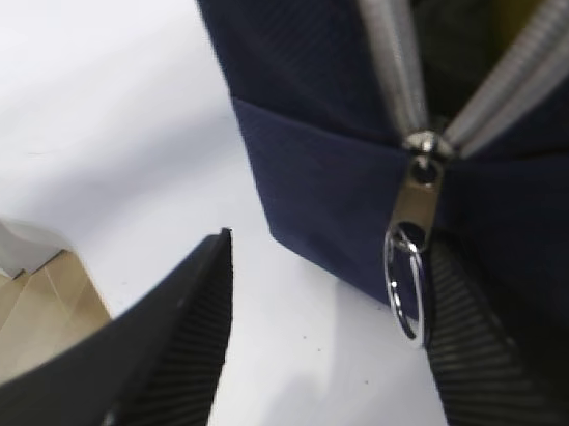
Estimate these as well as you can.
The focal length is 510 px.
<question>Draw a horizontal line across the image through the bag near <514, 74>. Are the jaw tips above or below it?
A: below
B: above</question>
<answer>A</answer>
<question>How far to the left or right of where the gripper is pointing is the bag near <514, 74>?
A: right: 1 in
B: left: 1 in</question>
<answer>A</answer>
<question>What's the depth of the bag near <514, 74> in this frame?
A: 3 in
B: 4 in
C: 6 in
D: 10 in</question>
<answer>A</answer>
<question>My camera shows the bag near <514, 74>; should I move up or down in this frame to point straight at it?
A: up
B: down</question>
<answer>A</answer>
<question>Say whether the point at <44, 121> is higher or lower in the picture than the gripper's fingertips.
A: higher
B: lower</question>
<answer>A</answer>
